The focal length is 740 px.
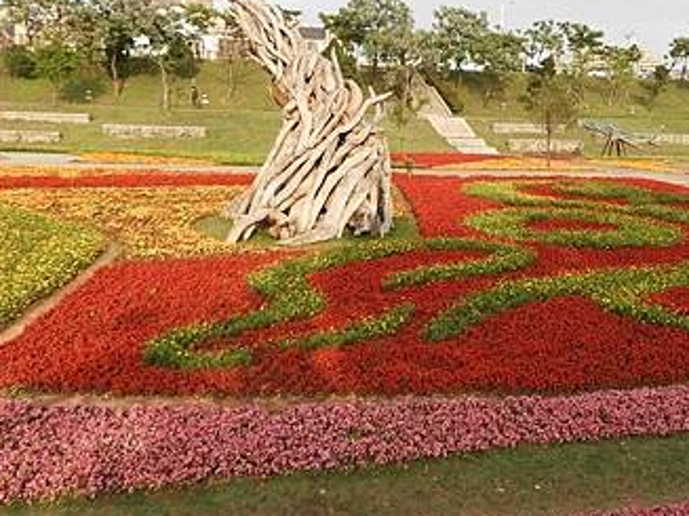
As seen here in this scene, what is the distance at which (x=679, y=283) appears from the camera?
1336 centimetres

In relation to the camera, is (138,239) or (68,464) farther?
(138,239)

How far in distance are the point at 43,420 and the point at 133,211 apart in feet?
41.0

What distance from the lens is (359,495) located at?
23.2ft

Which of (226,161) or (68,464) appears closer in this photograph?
(68,464)

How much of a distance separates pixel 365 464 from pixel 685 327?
20.3ft

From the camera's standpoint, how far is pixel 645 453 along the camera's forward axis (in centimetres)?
756

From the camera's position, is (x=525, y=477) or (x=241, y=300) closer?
(x=525, y=477)

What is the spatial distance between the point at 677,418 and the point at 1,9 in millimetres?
70393

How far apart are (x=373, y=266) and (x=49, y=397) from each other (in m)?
6.58

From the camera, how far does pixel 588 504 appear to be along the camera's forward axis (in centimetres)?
673

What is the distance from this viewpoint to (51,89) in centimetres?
5848

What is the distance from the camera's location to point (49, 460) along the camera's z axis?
762cm

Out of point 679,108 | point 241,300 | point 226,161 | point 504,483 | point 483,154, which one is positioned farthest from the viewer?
point 679,108

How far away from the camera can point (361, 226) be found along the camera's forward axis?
17.2m

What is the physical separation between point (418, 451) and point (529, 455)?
114 cm

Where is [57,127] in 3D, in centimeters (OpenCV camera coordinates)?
(-1604, -753, 4358)

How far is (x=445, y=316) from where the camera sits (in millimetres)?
11403

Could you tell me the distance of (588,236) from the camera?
16.9 metres

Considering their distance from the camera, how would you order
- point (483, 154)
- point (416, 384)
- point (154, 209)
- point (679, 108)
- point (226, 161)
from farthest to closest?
point (679, 108), point (483, 154), point (226, 161), point (154, 209), point (416, 384)

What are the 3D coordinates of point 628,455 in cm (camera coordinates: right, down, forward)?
(293, 203, 752)

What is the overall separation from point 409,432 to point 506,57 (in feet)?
204

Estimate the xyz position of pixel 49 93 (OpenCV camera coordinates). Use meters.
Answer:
(-22.16, -12.64, 58.21)
